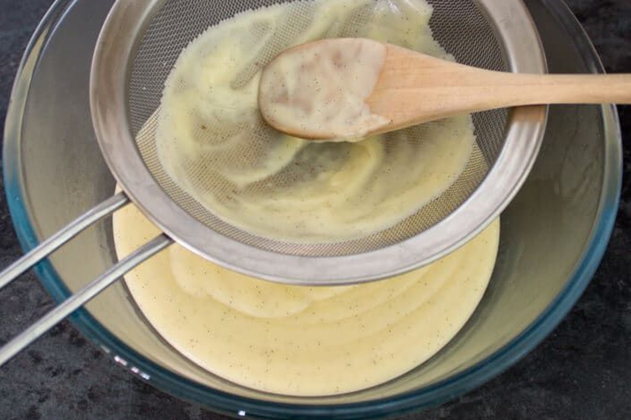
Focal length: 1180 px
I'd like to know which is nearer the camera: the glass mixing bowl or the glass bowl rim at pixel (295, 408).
the glass bowl rim
